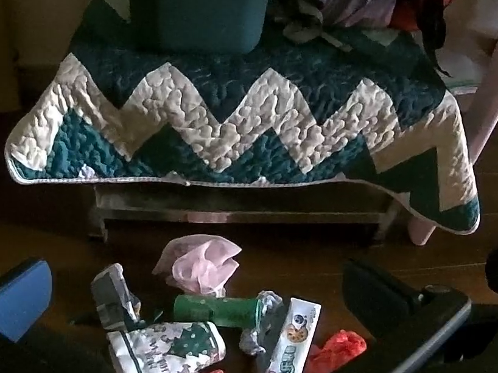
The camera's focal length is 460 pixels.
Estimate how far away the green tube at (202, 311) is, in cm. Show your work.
True span ≈ 13.3 cm
Edges: (171, 310), (255, 313)
Apparent span = √((255 − 171)² + (313 − 310)²) = 84 px
Distance from the camera = focal length × true span / apparent span = 460 × 13.3 / 84 = 72.8 cm
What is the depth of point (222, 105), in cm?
59.7
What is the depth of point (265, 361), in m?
0.628
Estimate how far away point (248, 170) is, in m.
0.680
